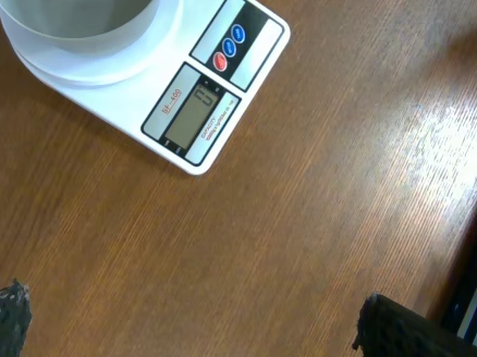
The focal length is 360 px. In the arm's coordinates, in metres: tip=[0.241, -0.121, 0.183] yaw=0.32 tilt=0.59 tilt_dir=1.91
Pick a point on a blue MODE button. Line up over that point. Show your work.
Blue MODE button: at (236, 31)
Going straight down, the gripper lands at: (201, 259)
Error right in the image ≈ 0.028 m
Error up in the image ≈ 0.187 m
Image right, in the arm's axes = (cos(yaw), sin(yaw)) = (cos(0.32), sin(0.32)) = (0.949, 0.315)
Image up, in the arm's axes = (-sin(yaw), cos(yaw)) = (-0.315, 0.949)
Move = error right × image right + error up × image up = 0.028 × (0.949, 0.315) + 0.187 × (-0.315, 0.949) = (-0.032, 0.186) m
Target = tip + move = (0.241, -0.121) + (-0.032, 0.186) = (0.209, 0.065) m
Length of the move = √((-0.032)² + 0.186²) = 0.189 m
Lined up to begin with (within 0.02 m)? 0.189 ≥ 0.02, so no
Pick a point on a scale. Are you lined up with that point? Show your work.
Scale: at (169, 87)
Going straight down, the gripper lands at: (201, 259)
Error right in the image ≈ -0.026 m
Error up in the image ≈ 0.136 m
Image right, in the arm's axes = (cos(yaw), sin(yaw)) = (cos(0.32), sin(0.32)) = (0.949, 0.315)
Image up, in the arm's axes = (-sin(yaw), cos(yaw)) = (-0.315, 0.949)
Move = error right × image right + error up × image up = -0.026 × (0.949, 0.315) + 0.136 × (-0.315, 0.949) = (-0.068, 0.121) m
Target = tip + move = (0.241, -0.121) + (-0.068, 0.121) = (0.173, 0.000) m
Length of the move = √((-0.068)² + 0.121²) = 0.139 m
Lined up (within 0.02 m)? 0.139 ≥ 0.02, so no
